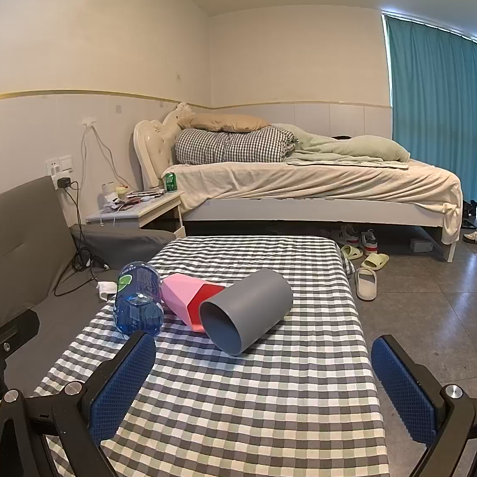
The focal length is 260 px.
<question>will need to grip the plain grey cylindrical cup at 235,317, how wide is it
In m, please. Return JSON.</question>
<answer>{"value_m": 0.065}</answer>
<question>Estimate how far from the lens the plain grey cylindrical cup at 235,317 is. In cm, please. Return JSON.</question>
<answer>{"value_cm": 25.5}</answer>
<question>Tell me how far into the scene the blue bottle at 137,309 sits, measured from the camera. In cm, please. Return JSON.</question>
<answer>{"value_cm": 28.6}</answer>
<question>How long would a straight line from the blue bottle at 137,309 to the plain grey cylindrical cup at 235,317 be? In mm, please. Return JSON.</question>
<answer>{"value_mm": 130}</answer>
